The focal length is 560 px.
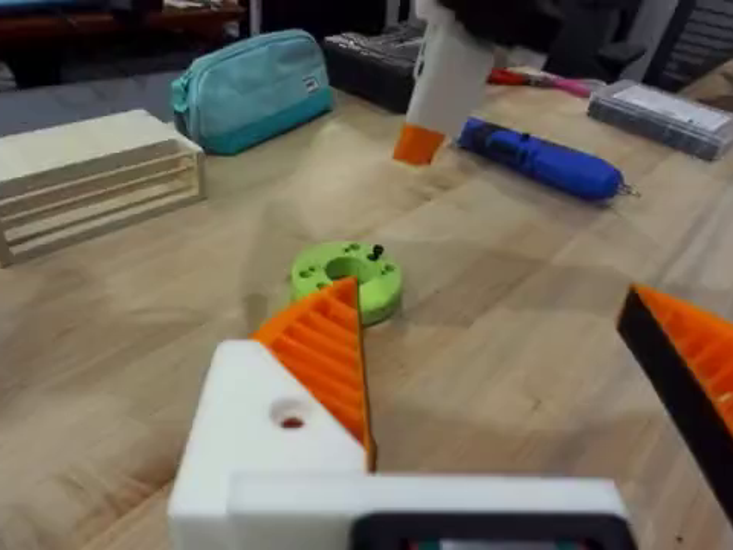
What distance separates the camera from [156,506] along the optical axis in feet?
0.951

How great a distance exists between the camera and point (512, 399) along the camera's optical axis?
0.378 m

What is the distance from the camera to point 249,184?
0.569 metres

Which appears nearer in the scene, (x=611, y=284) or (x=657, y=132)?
(x=611, y=284)

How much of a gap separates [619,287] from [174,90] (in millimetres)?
482

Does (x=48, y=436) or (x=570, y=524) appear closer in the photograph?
(x=570, y=524)

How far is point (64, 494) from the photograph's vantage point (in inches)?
11.42

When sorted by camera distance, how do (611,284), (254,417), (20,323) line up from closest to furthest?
(254,417), (20,323), (611,284)

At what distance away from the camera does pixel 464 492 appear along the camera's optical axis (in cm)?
10.5

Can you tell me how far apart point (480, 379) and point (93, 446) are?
0.247 m

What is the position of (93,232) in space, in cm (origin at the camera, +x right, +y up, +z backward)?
(-22.9, 3.5, -46.8)

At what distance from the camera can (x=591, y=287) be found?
49.1 centimetres

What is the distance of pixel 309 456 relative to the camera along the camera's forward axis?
12.8 centimetres

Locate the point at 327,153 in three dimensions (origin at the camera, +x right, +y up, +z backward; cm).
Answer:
(-4.5, 14.1, -64.6)

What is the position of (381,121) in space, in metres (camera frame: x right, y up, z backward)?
(0.019, 0.203, -0.739)

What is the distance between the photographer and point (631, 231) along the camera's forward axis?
1.899 ft

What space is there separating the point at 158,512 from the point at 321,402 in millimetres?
193

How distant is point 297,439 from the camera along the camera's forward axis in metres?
0.133

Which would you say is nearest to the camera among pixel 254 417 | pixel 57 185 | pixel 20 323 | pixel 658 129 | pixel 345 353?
pixel 254 417

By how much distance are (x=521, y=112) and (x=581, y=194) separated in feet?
0.847

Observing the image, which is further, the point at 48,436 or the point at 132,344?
the point at 132,344

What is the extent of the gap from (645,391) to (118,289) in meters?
0.394

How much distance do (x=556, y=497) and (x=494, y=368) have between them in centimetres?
30.5
